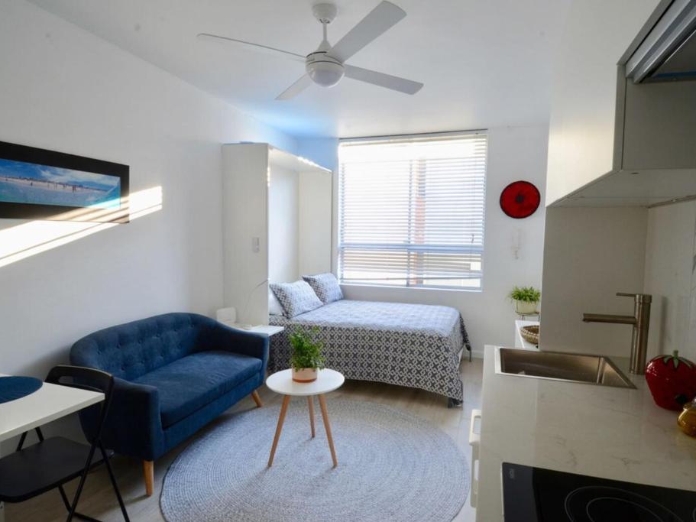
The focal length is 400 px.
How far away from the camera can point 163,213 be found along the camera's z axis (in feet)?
10.7

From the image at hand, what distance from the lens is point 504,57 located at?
2.70 m

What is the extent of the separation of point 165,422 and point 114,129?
1.95 meters

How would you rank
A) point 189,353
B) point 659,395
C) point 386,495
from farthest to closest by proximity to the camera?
point 189,353 > point 386,495 > point 659,395

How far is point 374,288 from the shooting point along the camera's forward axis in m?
5.10

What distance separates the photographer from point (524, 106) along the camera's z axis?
3.73 m

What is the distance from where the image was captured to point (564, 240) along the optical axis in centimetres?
196

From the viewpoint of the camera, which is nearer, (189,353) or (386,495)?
(386,495)

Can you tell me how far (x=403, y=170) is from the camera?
4990mm

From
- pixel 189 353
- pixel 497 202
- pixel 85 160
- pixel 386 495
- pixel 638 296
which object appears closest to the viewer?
pixel 638 296

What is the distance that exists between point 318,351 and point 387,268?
2.71 meters

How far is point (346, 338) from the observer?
3.68 meters

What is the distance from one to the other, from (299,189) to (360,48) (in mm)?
3343

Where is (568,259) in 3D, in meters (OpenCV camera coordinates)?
(1.10, -0.01, 1.96)

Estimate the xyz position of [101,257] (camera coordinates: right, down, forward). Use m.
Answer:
(-1.63, -0.03, 2.75)

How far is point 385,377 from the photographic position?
11.7 feet

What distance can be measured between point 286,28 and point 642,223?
2219mm

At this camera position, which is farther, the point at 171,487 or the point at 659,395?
the point at 171,487

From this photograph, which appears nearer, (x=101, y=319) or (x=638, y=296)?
(x=638, y=296)

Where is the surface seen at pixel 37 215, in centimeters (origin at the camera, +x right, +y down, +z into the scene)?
(-176, -26, 237)

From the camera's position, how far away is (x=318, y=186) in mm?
5228

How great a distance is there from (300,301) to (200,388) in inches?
67.3

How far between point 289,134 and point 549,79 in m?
3.08
